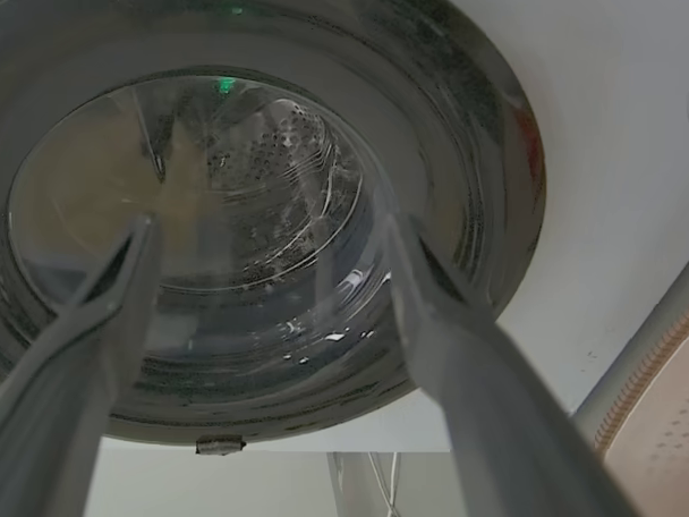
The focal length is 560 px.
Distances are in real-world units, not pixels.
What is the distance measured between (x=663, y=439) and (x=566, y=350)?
0.15 metres

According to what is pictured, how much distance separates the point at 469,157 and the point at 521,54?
3.13 inches

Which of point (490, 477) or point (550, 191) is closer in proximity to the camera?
point (490, 477)

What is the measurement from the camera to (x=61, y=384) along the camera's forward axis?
7.9 cm

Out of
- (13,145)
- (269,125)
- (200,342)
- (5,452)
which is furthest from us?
(200,342)

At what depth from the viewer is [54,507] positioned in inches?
2.77

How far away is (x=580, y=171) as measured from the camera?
488 millimetres

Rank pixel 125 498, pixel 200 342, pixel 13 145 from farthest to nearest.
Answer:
1. pixel 125 498
2. pixel 200 342
3. pixel 13 145

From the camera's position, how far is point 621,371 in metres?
0.70

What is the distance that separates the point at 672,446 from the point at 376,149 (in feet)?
1.20

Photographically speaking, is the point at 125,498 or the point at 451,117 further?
the point at 125,498

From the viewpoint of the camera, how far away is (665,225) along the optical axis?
1.821 feet

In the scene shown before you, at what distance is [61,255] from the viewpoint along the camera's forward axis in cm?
46.0

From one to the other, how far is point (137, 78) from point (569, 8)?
11.47 inches

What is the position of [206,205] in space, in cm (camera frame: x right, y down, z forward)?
(-12.1, -4.6, 48.1)

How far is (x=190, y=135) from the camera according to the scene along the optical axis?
0.43m

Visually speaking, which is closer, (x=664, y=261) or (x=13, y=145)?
(x=13, y=145)

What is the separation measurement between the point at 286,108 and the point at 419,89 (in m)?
0.11

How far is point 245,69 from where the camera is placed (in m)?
0.34

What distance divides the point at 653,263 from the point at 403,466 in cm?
85.3

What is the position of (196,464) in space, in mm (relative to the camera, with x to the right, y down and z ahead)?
(-382, 525, 1458)

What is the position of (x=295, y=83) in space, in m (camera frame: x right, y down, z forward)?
(-0.032, -0.115, 0.357)

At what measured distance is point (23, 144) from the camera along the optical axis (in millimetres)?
349
